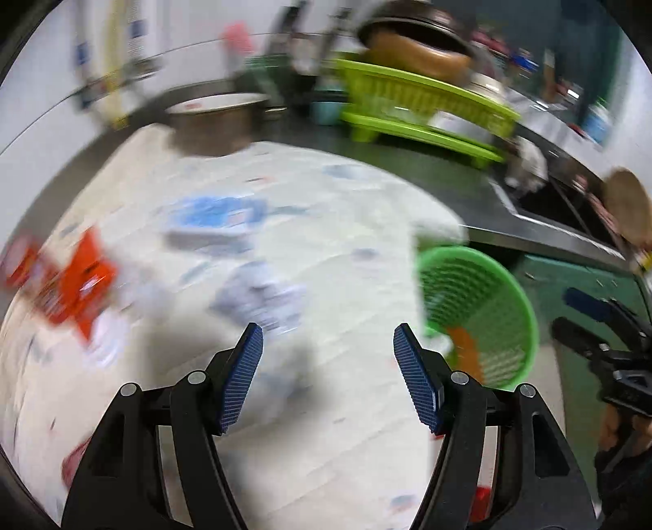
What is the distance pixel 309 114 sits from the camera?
0.558 m

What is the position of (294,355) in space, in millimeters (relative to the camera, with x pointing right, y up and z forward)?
(-29, -80, 208)

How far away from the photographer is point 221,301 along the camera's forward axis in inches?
7.81

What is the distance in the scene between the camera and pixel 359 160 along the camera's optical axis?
43.5cm

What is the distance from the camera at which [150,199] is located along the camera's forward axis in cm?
31.8

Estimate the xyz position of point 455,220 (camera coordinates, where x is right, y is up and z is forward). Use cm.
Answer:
(19.9, 6.7, 35.3)

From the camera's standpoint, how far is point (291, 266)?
0.870 ft

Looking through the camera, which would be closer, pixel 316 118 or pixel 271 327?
pixel 271 327

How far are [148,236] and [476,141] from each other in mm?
620

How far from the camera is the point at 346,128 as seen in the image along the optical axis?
0.529 m

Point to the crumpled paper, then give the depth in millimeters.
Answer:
(257, 298), 197 millimeters

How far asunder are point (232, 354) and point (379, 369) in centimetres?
15.5

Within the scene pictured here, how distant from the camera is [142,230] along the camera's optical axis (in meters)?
0.278

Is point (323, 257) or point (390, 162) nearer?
point (323, 257)

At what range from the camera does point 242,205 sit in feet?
0.845

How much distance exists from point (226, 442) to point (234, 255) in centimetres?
19.2

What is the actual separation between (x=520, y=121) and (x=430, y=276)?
758 millimetres

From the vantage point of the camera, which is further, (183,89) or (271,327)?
(183,89)
